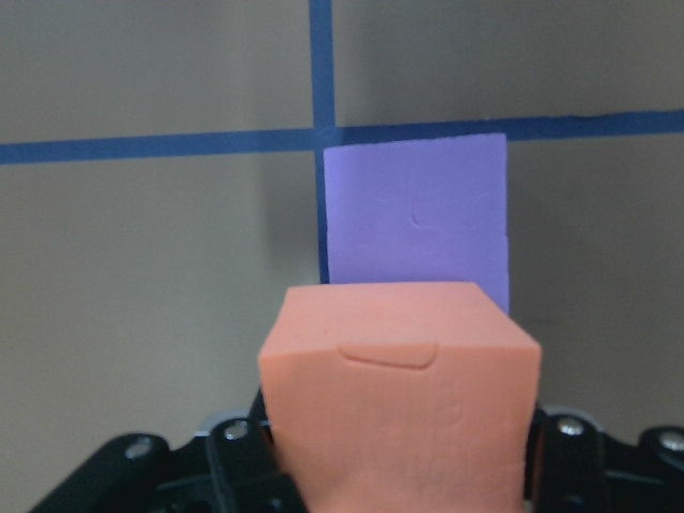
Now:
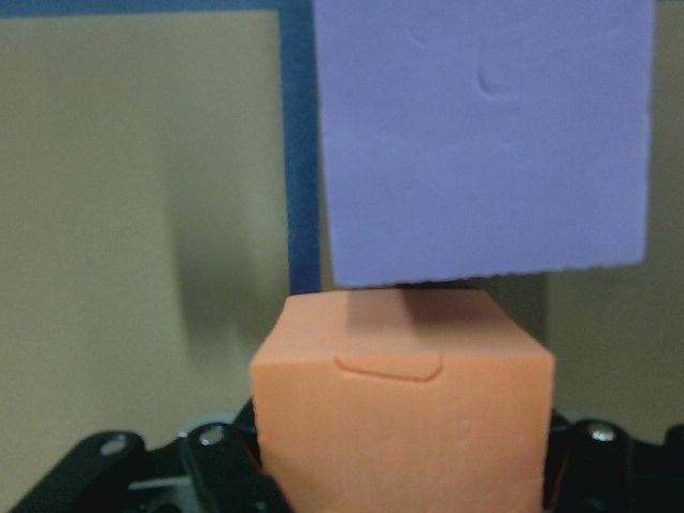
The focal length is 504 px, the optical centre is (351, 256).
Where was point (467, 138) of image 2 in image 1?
[412, 248]
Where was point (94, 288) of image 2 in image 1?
[193, 324]
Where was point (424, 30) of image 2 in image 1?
[387, 194]
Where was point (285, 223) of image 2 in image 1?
[318, 281]
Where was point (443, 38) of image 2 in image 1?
[398, 197]
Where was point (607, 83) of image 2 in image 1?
[485, 219]
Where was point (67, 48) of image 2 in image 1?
[182, 173]
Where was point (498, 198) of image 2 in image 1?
[430, 279]
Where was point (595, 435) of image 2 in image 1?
on the gripper
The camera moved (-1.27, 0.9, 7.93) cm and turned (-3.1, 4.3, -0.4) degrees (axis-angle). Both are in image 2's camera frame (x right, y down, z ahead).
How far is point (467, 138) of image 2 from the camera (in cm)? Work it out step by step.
Same point in image 1: (412, 248)
Lens distortion: small
With the camera's turn undone = (412, 248) rotated by (3.1, -4.3, 0.4) degrees = (374, 221)
Disparity in x = 374 − 467 = -93 px
Pixels from centre = 374 − 351 = 23 px
Depth = (focal length × move right − pixels from centre × move ahead) ÷ disparity = (504 × (-1.27) − 23 × 7.93) ÷ (-93) = (-640.08 − 182.39) ÷ (-93) = -822.47 ÷ (-93) = 8.8 cm
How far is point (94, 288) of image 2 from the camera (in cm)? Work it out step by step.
Same point in image 1: (193, 324)
Lens distortion: small
With the camera's turn undone = (193, 324) rotated by (3.1, -4.3, 0.4) degrees = (151, 297)
Disparity in x = 151 − 94 = 57 px
Pixels from centre = 151 − 351 = -200 px
Depth = (focal length × move right − pixels from centre × move ahead) ÷ disparity = (504 × (-1.27) − (-200) × 7.93) ÷ 57 = (-640.08 − (-1586)) ÷ 57 = 945.92 ÷ 57 = 16.6 cm
